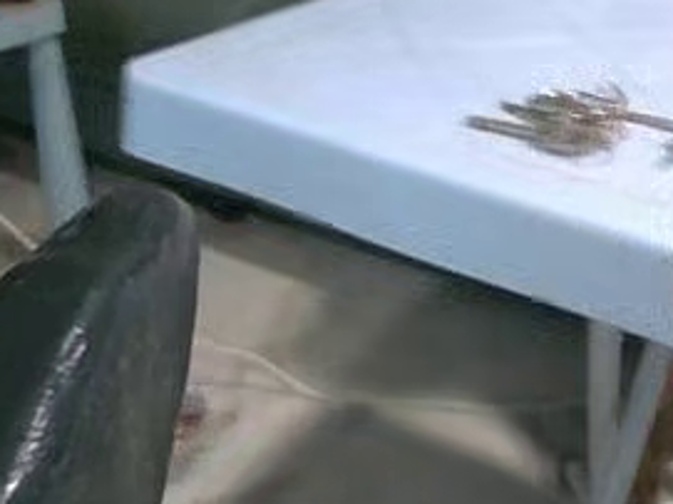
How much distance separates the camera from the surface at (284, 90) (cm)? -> roughly 48.6 centimetres
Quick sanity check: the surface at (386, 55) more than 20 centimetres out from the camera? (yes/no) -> yes
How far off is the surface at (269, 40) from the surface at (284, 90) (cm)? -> roughly 8.0 centimetres
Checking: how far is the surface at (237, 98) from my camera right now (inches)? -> roughly 18.7 inches
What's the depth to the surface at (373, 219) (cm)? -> roughly 43.9 centimetres
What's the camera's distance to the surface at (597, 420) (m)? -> roughly 0.883 metres
